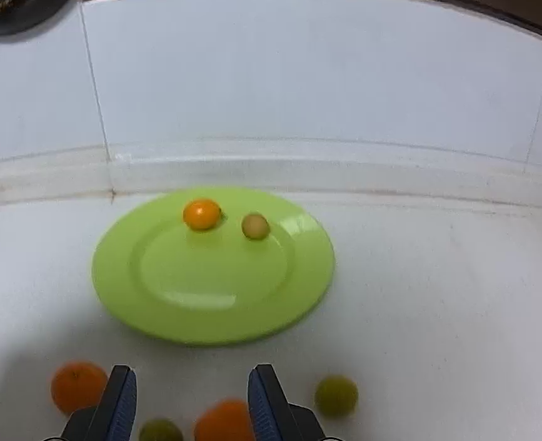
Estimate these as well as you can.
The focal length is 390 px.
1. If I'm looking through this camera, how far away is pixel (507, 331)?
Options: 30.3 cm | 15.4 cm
30.3 cm
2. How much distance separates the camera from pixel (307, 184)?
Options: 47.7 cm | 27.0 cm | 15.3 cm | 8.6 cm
47.7 cm
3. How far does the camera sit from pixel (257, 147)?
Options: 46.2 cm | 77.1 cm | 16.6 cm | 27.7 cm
46.2 cm
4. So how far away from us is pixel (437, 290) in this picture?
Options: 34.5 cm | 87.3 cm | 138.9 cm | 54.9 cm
34.5 cm
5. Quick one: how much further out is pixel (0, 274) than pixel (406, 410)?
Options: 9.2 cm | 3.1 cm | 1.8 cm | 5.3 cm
9.2 cm
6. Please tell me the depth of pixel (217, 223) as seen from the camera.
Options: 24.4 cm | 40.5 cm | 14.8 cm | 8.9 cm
40.5 cm
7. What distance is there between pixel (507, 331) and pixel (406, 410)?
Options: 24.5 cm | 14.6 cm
14.6 cm
